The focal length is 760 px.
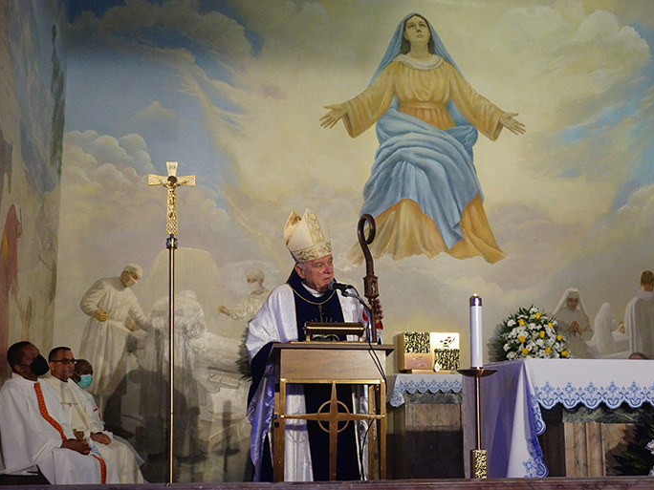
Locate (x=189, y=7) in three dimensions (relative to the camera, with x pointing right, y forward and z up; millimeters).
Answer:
(-1648, 9113, 2860)

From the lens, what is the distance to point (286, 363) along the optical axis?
14.0 ft

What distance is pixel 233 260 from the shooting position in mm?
8653

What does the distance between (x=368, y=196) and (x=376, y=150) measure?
589mm

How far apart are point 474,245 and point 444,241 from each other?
0.39 metres

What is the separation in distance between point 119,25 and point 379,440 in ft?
21.2

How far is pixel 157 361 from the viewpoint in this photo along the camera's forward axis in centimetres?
823

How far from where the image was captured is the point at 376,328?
4794 mm

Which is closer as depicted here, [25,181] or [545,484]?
[545,484]

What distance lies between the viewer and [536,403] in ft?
15.2

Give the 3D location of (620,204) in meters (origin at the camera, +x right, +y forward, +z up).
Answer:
(3.70, 9.51, 0.51)

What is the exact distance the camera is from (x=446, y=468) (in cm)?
755

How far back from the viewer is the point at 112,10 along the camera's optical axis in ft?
29.2

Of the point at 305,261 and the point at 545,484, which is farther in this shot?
the point at 305,261

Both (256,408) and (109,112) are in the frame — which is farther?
(109,112)

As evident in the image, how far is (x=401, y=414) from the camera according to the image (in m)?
7.94

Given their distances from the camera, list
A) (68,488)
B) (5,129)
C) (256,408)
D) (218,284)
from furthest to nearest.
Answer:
(218,284) → (5,129) → (256,408) → (68,488)

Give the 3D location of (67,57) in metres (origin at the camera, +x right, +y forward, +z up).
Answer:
(-2.95, 8.63, 2.13)

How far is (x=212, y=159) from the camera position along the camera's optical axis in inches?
347

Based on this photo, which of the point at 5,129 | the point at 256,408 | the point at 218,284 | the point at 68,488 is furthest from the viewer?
the point at 218,284

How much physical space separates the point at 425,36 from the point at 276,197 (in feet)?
9.35

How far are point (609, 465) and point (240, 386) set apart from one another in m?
4.48

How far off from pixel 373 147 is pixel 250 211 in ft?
5.62
